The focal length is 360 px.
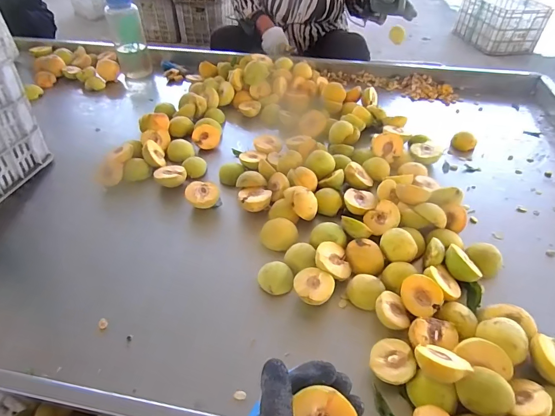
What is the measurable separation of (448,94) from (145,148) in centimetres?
88.1

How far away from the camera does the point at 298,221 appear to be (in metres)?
0.70

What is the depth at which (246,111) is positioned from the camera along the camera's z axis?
0.95 meters

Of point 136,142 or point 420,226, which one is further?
point 136,142

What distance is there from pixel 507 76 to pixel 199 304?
1.11 m

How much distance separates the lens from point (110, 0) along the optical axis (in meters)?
1.04

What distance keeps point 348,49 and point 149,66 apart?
0.69 meters

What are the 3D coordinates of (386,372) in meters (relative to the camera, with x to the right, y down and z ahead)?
(0.140, 0.211, 0.460)

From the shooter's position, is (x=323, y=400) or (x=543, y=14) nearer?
(x=323, y=400)

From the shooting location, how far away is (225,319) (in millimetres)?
835

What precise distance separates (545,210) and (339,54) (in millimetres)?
891

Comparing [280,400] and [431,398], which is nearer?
[280,400]

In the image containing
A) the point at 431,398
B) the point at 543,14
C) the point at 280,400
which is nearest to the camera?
the point at 280,400

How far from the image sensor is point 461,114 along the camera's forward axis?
100.9 cm

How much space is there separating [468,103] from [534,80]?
23.2cm

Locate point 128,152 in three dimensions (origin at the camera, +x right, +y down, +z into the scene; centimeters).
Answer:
(-33.3, -12.4, 80.2)

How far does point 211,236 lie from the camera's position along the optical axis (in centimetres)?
80.4

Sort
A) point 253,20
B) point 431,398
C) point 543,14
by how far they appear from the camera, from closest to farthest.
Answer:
point 431,398, point 253,20, point 543,14

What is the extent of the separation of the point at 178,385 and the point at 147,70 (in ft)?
3.13

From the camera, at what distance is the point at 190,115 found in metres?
0.95

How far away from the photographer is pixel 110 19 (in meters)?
1.07

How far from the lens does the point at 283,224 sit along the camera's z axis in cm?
66.6

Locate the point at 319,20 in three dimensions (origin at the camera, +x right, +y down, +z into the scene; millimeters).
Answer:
(159, -715, 1365)
